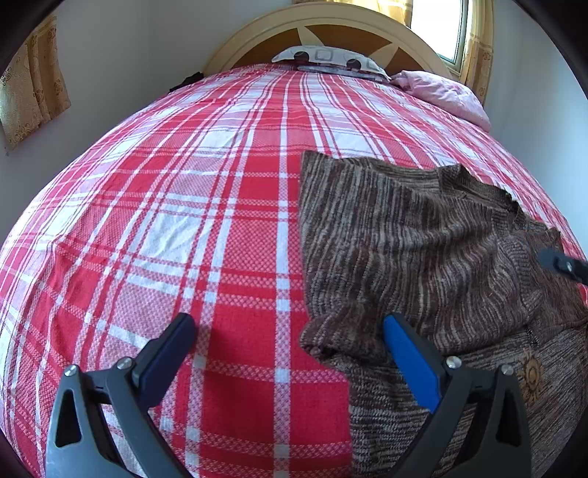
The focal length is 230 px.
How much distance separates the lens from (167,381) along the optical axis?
69 mm

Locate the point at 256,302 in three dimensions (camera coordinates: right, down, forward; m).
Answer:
(-0.017, 0.028, 0.120)

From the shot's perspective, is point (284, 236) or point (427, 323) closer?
point (427, 323)

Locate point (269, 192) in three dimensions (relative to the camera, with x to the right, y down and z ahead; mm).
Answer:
(-14, -47, 181)

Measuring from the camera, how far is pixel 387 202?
0.147 metres

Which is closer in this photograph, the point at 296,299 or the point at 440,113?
the point at 296,299

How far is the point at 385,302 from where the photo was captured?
11.0cm

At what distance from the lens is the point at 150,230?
5.84 inches

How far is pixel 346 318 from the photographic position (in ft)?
0.306

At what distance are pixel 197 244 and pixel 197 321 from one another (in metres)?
0.056

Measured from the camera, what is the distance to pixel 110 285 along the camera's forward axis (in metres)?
0.114

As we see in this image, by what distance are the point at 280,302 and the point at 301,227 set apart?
51mm

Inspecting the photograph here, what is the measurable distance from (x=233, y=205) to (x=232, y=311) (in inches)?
3.49

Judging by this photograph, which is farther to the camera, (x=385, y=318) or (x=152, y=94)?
(x=152, y=94)

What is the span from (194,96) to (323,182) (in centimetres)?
54.4

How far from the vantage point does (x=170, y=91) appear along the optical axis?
994 mm

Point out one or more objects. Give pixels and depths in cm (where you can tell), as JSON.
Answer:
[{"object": "brown striped knit sweater", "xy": [415, 239], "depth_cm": 13.1}, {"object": "window", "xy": [437, 26]}, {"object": "patterned pillow", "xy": [330, 57]}, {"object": "pink pillow", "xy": [445, 92], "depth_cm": 73.6}, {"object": "curved wooden headboard", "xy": [323, 22]}]

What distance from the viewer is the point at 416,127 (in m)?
0.372
